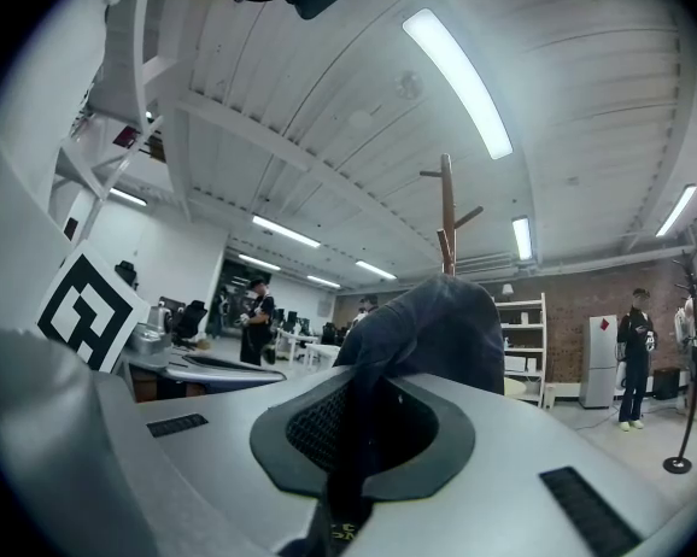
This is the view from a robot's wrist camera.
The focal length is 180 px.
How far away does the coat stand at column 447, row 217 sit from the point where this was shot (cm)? approx. 43.2 centimetres
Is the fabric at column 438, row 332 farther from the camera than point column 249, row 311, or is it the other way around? point column 249, row 311
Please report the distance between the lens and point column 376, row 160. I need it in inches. approx. 70.9 inches
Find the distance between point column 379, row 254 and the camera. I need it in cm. approx. 423.0 centimetres
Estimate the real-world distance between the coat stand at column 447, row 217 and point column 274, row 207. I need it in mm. approx. 3253 millimetres
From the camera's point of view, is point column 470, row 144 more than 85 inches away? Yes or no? no
